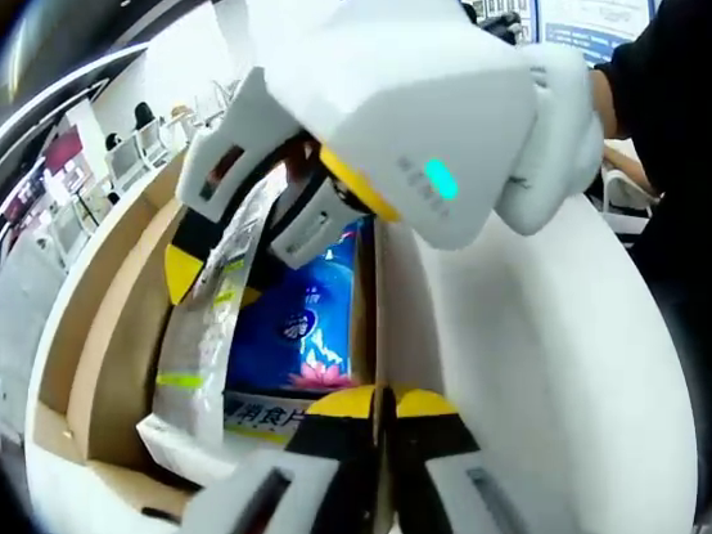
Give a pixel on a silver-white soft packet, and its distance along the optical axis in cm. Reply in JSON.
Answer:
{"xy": [203, 342], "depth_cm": 13.6}

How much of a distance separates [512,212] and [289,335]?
0.114 metres

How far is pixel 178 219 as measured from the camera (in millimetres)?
194

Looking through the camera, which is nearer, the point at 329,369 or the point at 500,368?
the point at 329,369

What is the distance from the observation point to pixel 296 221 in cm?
11.9

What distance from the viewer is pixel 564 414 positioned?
0.112 meters

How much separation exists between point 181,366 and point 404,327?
15.1 cm

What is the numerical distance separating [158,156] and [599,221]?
3730 millimetres

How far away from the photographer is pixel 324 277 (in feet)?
0.501

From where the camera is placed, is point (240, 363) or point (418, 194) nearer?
point (418, 194)

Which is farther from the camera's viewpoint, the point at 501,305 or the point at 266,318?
the point at 501,305

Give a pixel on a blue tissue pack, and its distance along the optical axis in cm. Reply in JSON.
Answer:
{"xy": [300, 317], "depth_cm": 13.9}

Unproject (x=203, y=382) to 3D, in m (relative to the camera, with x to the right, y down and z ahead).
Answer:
(-0.084, 0.062, 0.121)

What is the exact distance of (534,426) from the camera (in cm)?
11.6

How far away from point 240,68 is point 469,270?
15.805ft

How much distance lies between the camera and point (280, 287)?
5.99 inches

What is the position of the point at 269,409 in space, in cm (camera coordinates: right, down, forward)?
(-4.7, 7.4, 12.3)

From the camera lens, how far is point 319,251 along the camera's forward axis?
0.131 metres

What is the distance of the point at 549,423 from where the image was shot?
0.370 feet

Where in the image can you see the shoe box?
[100,342]

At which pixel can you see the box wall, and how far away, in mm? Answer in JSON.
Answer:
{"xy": [368, 304], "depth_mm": 150}
